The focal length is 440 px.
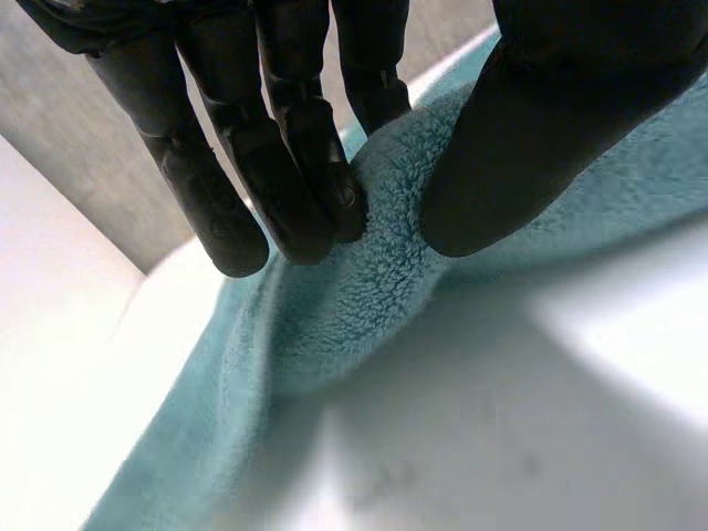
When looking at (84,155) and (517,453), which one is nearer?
(517,453)

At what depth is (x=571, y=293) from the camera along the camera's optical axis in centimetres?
16.0

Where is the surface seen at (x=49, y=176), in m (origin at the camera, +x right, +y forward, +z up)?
(-0.427, 0.601, 0.130)

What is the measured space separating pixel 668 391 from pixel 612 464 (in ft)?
0.085

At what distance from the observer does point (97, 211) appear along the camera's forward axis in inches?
24.91

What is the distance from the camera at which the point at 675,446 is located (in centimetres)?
10.7

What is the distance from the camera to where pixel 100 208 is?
0.632 m

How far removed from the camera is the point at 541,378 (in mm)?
142

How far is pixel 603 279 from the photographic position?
0.157 meters

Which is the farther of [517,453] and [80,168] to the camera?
[80,168]

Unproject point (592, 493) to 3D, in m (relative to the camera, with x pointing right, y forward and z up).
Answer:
(0.060, 0.109, -0.057)

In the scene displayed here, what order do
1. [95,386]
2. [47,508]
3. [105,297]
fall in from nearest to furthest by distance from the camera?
1. [47,508]
2. [95,386]
3. [105,297]

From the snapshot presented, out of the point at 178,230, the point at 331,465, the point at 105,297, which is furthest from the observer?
the point at 178,230

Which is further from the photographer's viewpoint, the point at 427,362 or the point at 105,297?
the point at 105,297

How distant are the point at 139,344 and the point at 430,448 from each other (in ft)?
1.216

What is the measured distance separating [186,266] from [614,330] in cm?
52.1

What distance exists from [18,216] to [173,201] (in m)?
0.198

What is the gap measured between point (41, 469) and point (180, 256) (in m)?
0.341

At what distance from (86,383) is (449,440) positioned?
1.353ft

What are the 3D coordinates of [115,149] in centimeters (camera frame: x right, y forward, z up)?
(-33.6, 60.5, 16.8)

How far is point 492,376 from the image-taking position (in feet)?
0.504

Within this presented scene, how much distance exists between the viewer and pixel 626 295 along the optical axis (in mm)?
146

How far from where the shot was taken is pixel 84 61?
0.557 meters
